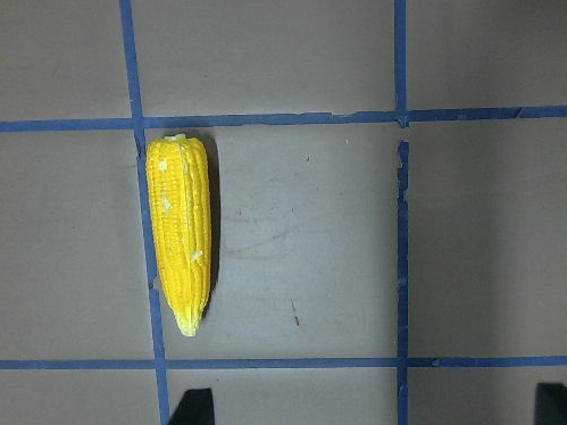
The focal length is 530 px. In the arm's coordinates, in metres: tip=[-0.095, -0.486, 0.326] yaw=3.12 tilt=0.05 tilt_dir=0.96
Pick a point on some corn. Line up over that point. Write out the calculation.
Corn: pixel (178, 185)
Where the gripper would land: (355, 216)
Error right in the picture ≈ -0.148 m
Error up in the picture ≈ 0.037 m
Picture right, in the arm's axes = (cos(yaw), sin(yaw)) = (cos(3.12), sin(3.12)) = (-1.000, 0.022)
Picture up, in the arm's axes = (-sin(yaw), cos(yaw)) = (-0.022, -1.000)
Move = error right · picture right + error up · picture up = -0.148 · (-1.000, 0.022) + 0.037 · (-0.022, -1.000) = (0.147, -0.040) m
New position = tip + move = (-0.095, -0.486) + (0.147, -0.040) = (0.052, -0.526) m
Distance to move = √(0.147² + (-0.040)²) = 0.152 m
Lined up before moving (within 0.02 m)? 0.152 ≥ 0.02, so no
